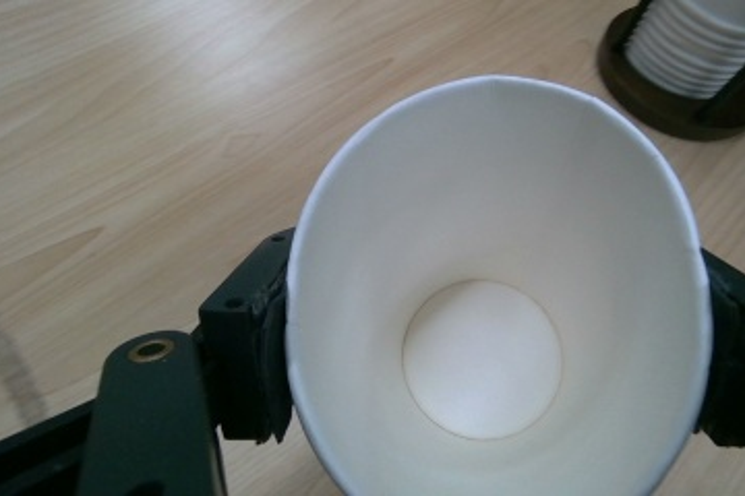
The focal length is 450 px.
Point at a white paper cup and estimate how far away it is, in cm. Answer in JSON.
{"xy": [497, 327], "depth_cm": 13.1}
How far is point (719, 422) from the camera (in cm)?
7.1
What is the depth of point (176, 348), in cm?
6.5
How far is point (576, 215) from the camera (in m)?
0.10
